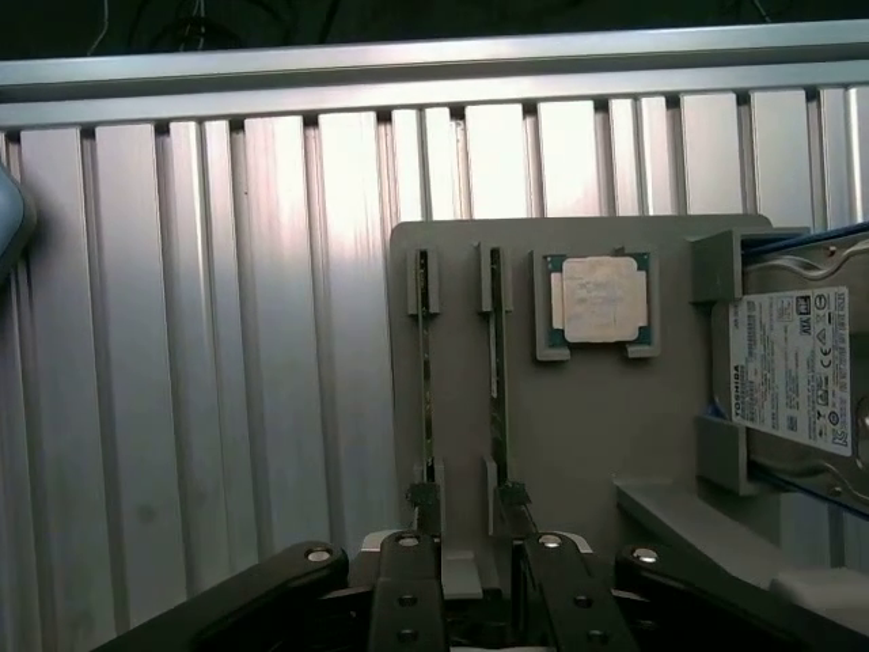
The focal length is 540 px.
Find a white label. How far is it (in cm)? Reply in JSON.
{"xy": [789, 336], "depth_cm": 21.8}
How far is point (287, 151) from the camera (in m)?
0.290
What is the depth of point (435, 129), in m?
0.291
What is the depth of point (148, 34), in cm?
109.9
